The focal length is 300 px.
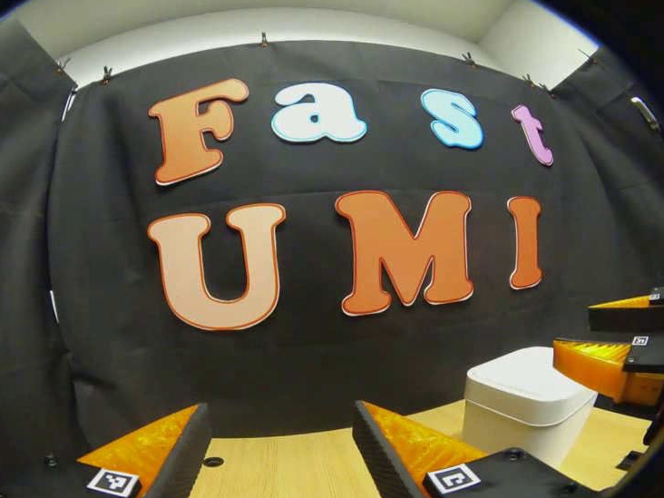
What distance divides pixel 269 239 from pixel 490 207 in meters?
0.574

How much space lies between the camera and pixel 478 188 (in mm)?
694

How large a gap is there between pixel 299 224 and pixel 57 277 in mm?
597

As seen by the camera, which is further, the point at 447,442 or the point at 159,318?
the point at 159,318

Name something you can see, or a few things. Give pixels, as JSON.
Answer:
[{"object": "white garbage bin", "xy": [526, 403]}]

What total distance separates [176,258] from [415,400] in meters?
0.721

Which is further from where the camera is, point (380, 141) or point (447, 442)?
point (380, 141)

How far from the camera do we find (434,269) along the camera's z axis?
26.46 inches

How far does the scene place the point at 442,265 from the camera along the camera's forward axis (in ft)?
2.211

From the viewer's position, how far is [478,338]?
25.87 inches

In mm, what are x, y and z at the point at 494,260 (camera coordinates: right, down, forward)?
(426, 20, 672)

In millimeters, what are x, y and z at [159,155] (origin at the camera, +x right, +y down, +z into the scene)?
(-418, -286, 608)

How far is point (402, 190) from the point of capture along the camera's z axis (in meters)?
0.689

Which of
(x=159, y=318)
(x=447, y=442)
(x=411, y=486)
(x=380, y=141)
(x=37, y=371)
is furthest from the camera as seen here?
(x=380, y=141)

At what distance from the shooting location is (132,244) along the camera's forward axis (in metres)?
0.587

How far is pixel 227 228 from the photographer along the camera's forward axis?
2.004 feet

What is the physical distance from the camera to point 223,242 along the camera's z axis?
606 millimetres

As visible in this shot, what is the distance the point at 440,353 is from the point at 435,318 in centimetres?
10.4
